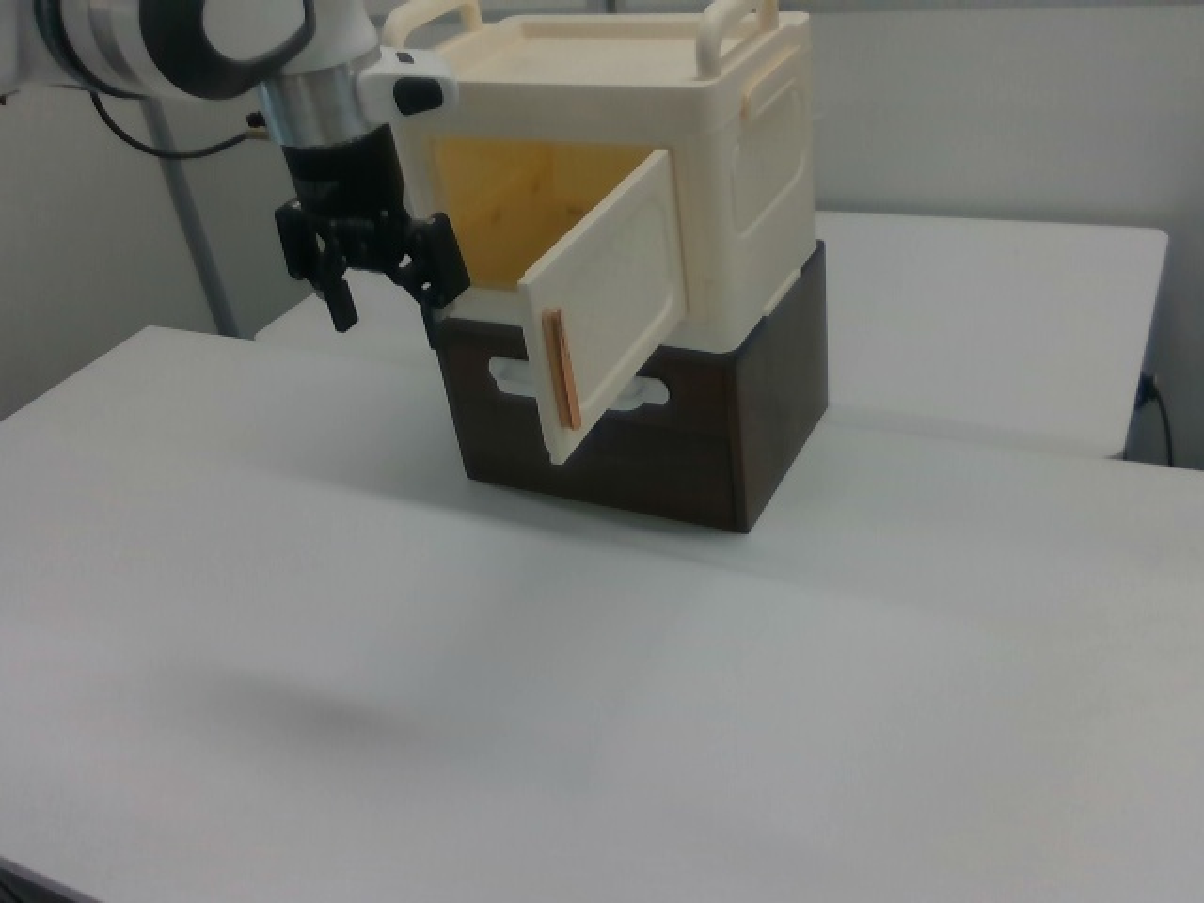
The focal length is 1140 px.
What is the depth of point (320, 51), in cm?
72.0
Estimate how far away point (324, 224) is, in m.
0.835
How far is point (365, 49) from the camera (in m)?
0.750
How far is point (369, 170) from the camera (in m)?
0.777
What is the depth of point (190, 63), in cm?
63.9
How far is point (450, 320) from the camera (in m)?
0.852
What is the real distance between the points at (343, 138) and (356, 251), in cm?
10.2
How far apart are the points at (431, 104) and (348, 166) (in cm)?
7.0
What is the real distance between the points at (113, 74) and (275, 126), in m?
0.111
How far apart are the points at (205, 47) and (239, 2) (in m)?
0.033
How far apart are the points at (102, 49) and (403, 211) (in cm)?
22.2
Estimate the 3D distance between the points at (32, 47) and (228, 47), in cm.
13.3
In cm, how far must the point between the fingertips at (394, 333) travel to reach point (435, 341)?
5.1
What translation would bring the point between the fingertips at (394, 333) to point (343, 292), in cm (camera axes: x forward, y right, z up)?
0.5, -4.0, 3.3
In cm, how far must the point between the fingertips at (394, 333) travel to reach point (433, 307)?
6.4
